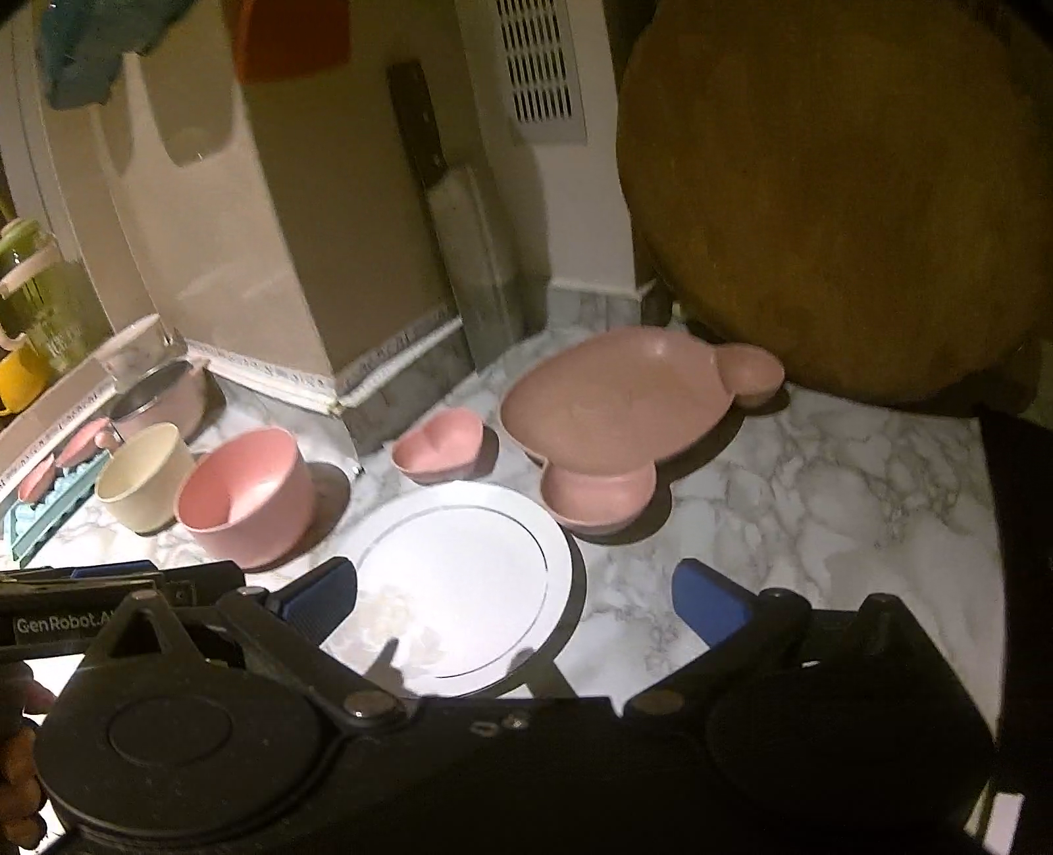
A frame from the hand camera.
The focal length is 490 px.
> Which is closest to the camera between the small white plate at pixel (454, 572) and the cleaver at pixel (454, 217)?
Comparing how far the small white plate at pixel (454, 572) and the cleaver at pixel (454, 217) are from the camera, the nearer is the small white plate.
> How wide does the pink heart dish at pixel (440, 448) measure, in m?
The width of the pink heart dish at pixel (440, 448) is 0.071 meters.
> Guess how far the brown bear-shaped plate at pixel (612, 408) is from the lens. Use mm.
The brown bear-shaped plate at pixel (612, 408) has a depth from the camera of 401 millimeters.
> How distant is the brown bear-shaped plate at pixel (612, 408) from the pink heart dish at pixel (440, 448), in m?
In the real scene, the pink heart dish at pixel (440, 448) and the brown bear-shaped plate at pixel (612, 408) are separated by 0.144 meters, point to point.
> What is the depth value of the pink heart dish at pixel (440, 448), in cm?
The pink heart dish at pixel (440, 448) sits 39.3 centimeters from the camera.
